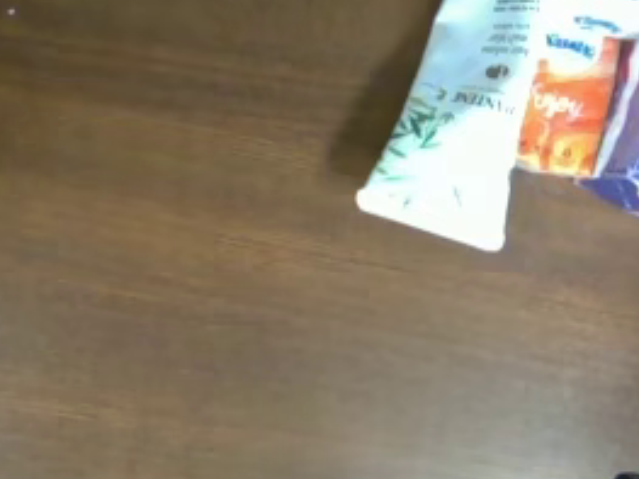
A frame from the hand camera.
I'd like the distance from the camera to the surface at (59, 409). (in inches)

Its depth is about 16.1 inches.

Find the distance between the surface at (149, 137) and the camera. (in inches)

16.2 inches.

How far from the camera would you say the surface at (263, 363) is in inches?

I'd say 16.8 inches.

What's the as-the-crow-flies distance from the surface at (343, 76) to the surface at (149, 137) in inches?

About 4.3 inches, straight-line.

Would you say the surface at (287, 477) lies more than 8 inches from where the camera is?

yes

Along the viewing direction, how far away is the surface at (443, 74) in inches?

The camera is 16.1 inches from the surface at (443, 74).

